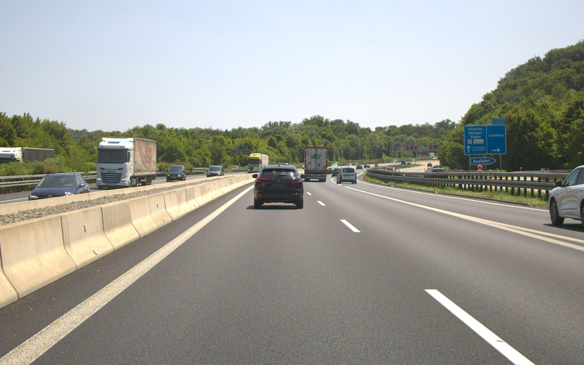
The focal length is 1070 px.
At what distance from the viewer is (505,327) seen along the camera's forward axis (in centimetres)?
1040

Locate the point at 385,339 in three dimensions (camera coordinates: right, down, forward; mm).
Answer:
(846, 1406, 9662)

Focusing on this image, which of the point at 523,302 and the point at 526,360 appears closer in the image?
the point at 526,360

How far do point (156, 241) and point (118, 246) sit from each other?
306 cm

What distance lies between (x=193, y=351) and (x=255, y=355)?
21.2 inches

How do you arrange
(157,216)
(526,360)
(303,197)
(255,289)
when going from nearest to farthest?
1. (526,360)
2. (255,289)
3. (157,216)
4. (303,197)

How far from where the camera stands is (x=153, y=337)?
31.7 feet

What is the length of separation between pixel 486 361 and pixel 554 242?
1458 centimetres

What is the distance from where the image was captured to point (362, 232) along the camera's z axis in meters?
25.3

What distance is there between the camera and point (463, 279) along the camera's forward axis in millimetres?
14903

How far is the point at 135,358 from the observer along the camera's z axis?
8.64m

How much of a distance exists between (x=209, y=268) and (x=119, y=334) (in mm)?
6234

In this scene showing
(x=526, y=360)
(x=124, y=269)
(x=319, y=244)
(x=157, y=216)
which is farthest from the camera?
(x=157, y=216)

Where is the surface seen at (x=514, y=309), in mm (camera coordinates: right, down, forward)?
(2425, 1376, 11686)

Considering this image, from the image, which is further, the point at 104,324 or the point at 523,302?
the point at 523,302

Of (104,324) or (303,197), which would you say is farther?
(303,197)

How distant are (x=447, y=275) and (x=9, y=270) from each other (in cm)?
631

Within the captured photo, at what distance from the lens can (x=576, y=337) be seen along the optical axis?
9.77 meters

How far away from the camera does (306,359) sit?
867cm

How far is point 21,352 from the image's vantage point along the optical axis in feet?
28.8

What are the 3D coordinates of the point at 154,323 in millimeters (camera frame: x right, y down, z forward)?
(-1356, 1382, 10577)

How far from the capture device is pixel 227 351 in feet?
29.5

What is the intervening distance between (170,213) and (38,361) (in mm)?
19867
